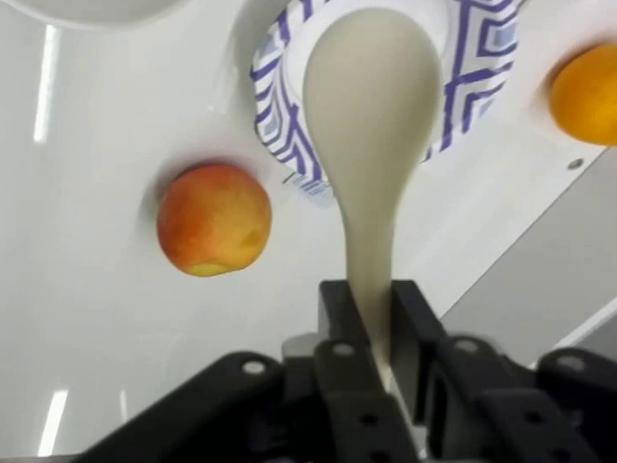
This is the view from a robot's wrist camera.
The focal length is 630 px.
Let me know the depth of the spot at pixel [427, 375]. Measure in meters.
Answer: 0.137 m
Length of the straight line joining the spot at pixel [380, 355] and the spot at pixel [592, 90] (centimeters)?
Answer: 32.9 cm
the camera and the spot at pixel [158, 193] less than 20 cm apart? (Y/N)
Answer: N
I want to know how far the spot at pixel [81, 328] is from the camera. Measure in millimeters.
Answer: 533 mm
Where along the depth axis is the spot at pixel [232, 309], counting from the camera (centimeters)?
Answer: 57.4 cm
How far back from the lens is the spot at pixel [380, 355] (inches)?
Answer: 6.4 in
